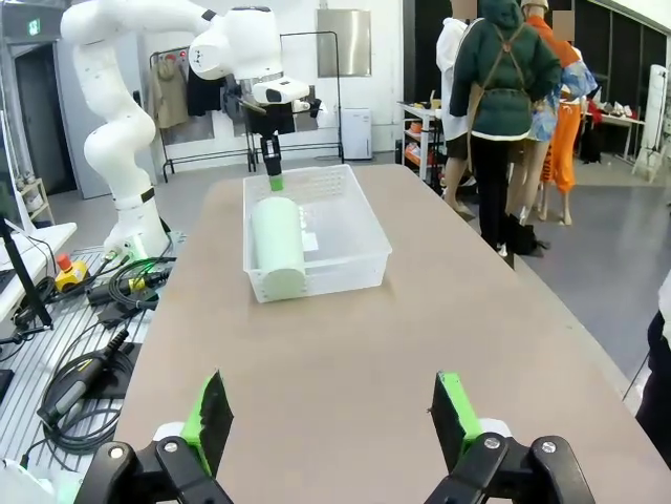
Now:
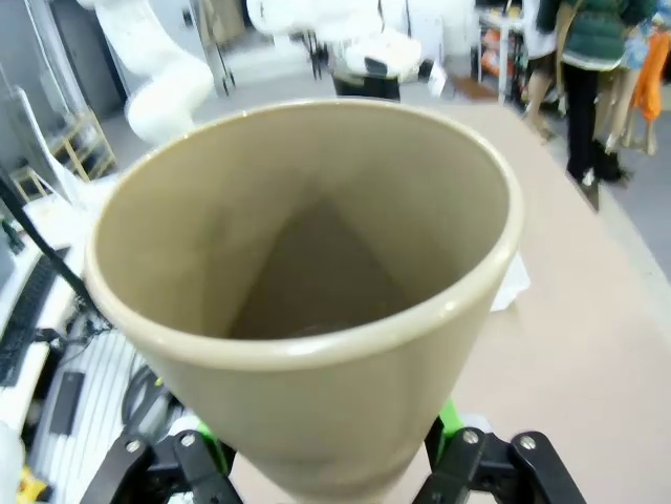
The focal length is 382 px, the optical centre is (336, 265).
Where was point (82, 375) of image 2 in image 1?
[12, 372]
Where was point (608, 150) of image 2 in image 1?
[523, 222]
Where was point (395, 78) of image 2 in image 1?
[289, 105]
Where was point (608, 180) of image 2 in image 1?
[524, 252]
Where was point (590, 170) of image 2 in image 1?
[504, 244]
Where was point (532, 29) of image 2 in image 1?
[447, 114]
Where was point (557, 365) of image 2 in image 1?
[434, 324]
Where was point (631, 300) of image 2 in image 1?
[508, 280]
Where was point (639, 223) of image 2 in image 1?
[555, 282]
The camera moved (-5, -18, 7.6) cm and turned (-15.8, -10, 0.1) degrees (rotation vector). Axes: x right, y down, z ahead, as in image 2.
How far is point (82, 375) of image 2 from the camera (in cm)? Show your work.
Same point in image 1: (12, 372)
Lens distortion: too large to triangulate
Depth by eye ≈ 65.4 cm
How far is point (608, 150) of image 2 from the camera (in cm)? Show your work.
Same point in image 1: (523, 222)
Lens distortion: too large to triangulate
Depth by eye ≈ 181.1 cm
